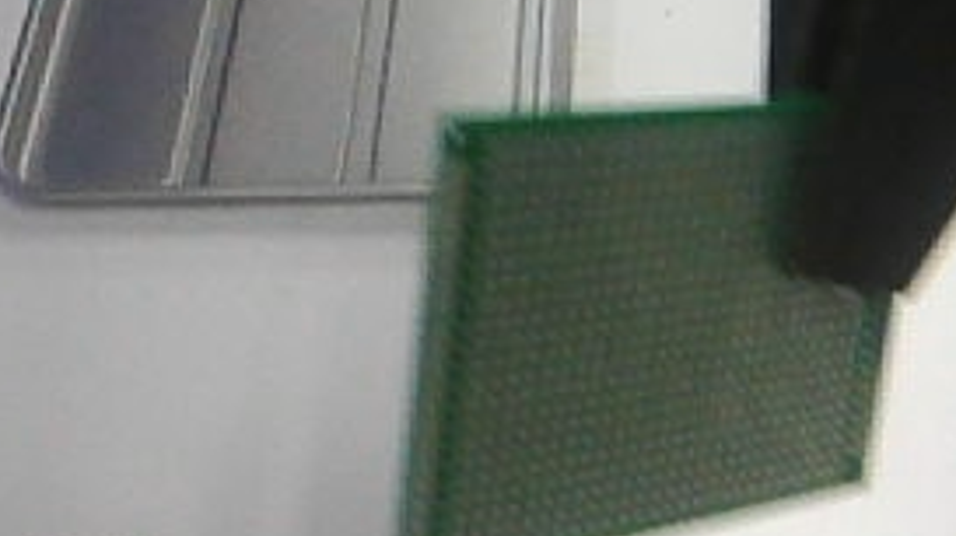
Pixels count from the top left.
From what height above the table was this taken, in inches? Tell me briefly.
The camera is at 14.1 inches.
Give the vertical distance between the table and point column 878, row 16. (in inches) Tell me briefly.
It's 7.7 inches up.
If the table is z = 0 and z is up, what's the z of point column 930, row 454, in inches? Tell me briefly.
It's 0.0 inches up.
